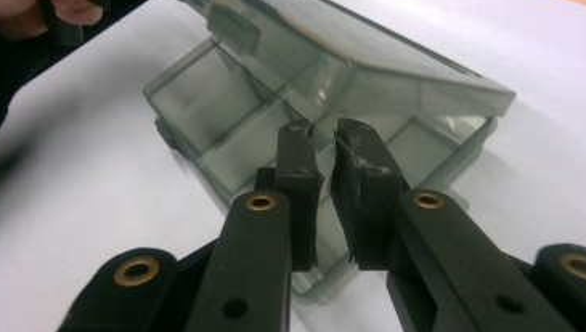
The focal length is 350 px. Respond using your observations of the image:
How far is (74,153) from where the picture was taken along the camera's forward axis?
31.3 centimetres

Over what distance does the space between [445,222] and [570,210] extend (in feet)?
0.505

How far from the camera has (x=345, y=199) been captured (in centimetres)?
9.1

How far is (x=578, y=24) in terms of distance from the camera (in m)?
0.221

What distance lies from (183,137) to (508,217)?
0.668 feet

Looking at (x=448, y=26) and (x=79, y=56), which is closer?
(x=448, y=26)

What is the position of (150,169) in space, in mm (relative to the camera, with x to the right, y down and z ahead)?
(-112, 2, 275)

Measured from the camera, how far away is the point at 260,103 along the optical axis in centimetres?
26.9

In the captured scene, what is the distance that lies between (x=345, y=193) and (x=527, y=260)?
133mm

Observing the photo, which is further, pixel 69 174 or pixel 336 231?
pixel 69 174

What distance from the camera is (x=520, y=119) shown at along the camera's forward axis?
20.4 centimetres

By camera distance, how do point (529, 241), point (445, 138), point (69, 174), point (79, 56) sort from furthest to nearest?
point (79, 56), point (69, 174), point (445, 138), point (529, 241)

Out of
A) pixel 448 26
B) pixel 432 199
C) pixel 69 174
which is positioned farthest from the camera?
pixel 69 174

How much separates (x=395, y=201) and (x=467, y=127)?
0.518 feet

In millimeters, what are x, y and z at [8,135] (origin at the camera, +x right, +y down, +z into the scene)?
(-290, -31, 358)

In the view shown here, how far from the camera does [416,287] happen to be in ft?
0.237

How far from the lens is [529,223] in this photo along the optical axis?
0.176 metres

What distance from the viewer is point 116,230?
0.255 metres

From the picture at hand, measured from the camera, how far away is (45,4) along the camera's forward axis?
256mm

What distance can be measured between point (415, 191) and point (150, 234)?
0.699 ft

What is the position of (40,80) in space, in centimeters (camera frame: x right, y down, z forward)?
(-28.4, -9.6, 39.3)

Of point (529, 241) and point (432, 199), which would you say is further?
point (529, 241)

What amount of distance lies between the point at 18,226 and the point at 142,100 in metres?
0.143
